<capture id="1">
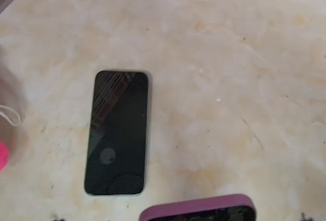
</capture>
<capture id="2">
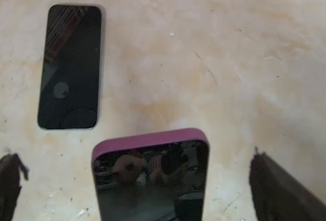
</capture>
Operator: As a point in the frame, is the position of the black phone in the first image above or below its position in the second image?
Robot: below
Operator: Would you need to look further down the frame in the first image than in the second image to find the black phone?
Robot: yes
